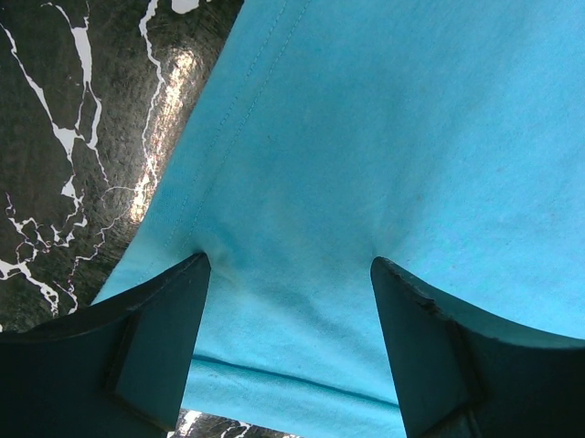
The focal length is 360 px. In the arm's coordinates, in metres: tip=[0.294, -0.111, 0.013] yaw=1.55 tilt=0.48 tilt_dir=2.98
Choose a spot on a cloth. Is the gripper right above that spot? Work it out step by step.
Cloth: at (409, 132)
Spot straight below the gripper: (288, 262)
Offset right in the picture ~ 0.045 m
Offset up in the picture ~ 0.055 m
Picture right, in the arm's axes = (cos(yaw), sin(yaw)) = (cos(1.55), sin(1.55)) = (0.021, 1.000)
Picture up, in the arm's axes = (-sin(yaw), cos(yaw)) = (-1.000, 0.021)
Move = offset right * picture right + offset up * picture up = 0.045 * (0.021, 1.000) + 0.055 * (-1.000, 0.021) = (-0.054, 0.046) m
Target = tip + move = (0.294, -0.111) + (-0.054, 0.046) = (0.240, -0.065) m
Distance to move = sqrt((-0.054)**2 + 0.046**2) = 0.071 m
Lined up (within 0.02 m)? 0.071 >= 0.02, so no
